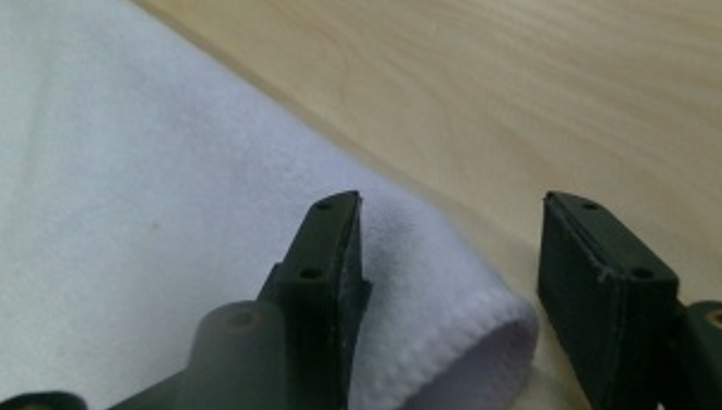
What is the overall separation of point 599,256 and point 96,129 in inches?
6.29

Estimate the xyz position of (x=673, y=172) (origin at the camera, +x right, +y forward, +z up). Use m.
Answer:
(0.076, 0.119, 0.008)

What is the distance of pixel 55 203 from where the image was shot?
0.16 metres

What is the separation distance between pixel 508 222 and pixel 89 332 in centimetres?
10.1

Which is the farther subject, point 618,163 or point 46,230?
point 46,230

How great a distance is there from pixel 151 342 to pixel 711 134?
0.14 meters

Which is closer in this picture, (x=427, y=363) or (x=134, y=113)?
(x=427, y=363)

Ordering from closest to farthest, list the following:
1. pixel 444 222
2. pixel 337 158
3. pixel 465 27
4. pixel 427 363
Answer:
pixel 427 363, pixel 444 222, pixel 337 158, pixel 465 27

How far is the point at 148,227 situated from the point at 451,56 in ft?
0.33

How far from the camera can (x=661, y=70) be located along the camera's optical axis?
0.438 feet

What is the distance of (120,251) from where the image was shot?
13.8 centimetres

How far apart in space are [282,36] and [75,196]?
83 millimetres

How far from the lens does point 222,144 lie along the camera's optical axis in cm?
14.7

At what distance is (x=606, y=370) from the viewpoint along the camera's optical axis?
0.07 meters

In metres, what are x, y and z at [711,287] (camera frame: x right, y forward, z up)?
(0.074, 0.103, -0.018)

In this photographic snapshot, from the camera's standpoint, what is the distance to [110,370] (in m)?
0.12

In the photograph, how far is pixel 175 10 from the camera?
8.22 inches

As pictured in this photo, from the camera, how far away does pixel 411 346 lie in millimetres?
82

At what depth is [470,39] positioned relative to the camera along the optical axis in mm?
158

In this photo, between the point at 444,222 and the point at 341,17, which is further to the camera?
the point at 341,17

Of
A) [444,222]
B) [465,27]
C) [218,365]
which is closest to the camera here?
[218,365]

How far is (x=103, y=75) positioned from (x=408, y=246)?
0.14 metres

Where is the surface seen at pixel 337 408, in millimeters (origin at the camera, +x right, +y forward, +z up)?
(-3, 75, -29)
